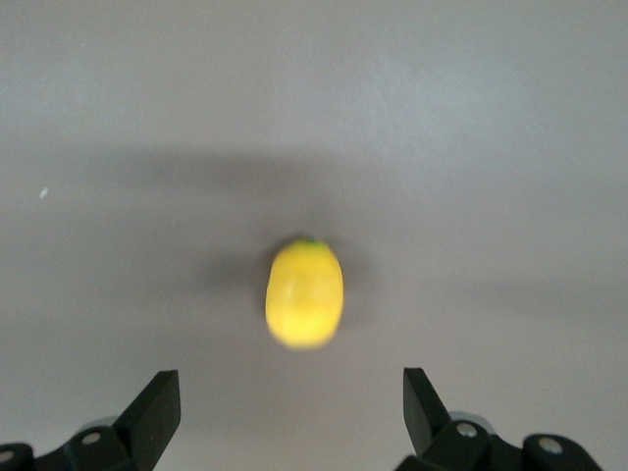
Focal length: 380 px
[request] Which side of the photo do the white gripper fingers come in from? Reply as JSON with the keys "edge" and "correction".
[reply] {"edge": "bottom", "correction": "The gripper fingers are black, not white."}
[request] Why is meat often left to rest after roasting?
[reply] Resting lets the juices settle back through the meat, so less runs out when it is carved.
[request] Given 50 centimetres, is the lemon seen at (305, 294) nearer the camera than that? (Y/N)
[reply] Y
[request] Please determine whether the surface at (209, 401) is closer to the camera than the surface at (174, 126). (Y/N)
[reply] N
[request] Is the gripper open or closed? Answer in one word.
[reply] Open
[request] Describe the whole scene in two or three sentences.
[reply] A single yellow, oval, fruit-like object with a touch of green at its top rests on a plain grey surface. Two black gripper fingers reach in from the bottom corners, and soft shadows fall across the surface.
